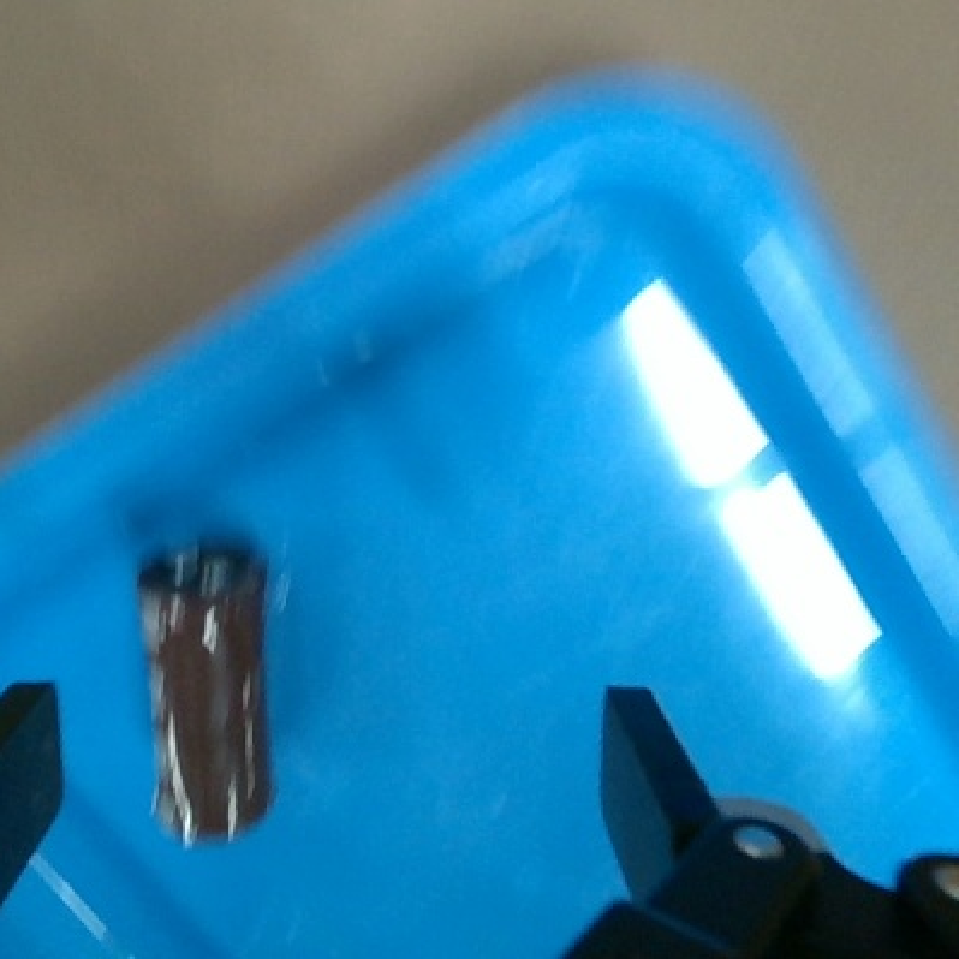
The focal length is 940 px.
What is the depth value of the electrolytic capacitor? 20.1 centimeters
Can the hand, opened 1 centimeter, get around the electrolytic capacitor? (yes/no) no
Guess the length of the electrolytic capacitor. 6.8 centimeters
